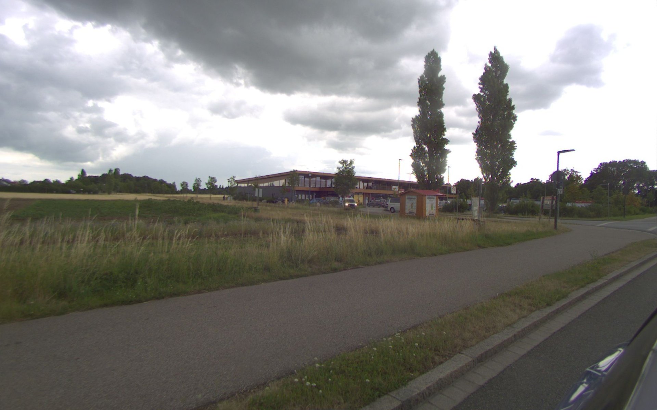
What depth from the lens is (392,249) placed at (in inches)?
358

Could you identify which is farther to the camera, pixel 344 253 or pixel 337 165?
pixel 337 165

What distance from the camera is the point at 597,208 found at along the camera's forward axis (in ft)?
123

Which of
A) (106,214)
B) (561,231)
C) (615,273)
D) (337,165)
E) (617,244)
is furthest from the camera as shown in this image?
(337,165)

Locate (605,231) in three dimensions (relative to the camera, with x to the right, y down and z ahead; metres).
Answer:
(14.39, 1.51, 17.37)

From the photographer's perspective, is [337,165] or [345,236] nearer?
[345,236]

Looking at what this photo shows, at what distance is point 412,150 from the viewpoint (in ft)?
125

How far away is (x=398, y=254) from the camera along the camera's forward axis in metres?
8.85

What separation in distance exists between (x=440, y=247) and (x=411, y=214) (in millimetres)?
19755

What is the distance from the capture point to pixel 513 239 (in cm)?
1296

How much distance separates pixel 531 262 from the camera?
321 inches

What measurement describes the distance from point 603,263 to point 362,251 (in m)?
5.36

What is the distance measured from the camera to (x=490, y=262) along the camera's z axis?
26.6 ft

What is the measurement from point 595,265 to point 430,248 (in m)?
3.80

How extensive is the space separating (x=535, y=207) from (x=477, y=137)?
15.9 metres

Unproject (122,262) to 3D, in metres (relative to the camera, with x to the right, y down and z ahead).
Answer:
(-3.31, 0.97, 5.57)

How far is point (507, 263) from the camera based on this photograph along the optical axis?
7.91m

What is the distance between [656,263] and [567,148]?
1055 centimetres

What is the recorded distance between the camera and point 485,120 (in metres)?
31.0

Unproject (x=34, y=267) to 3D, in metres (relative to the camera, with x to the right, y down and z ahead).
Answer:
(-4.21, 0.93, 4.93)

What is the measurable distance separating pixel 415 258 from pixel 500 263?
1.94 meters

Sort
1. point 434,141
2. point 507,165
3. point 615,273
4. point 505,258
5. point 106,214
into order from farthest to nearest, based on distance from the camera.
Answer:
point 434,141
point 507,165
point 106,214
point 505,258
point 615,273

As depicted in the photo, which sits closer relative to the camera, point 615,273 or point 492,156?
point 615,273
